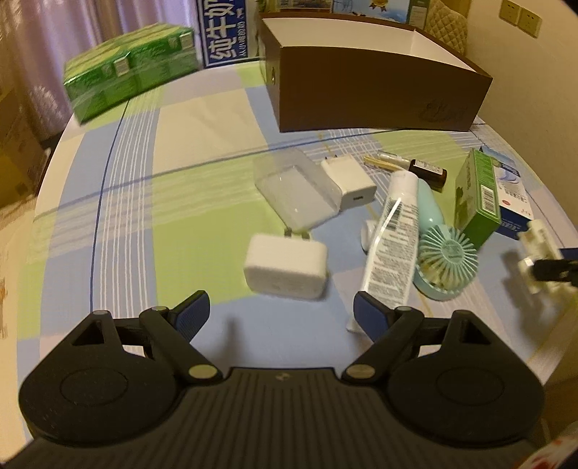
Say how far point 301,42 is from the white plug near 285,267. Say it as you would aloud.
forty-six centimetres
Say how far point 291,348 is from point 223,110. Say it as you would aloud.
thirty-four centimetres
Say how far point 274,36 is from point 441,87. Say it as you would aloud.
twenty-four centimetres
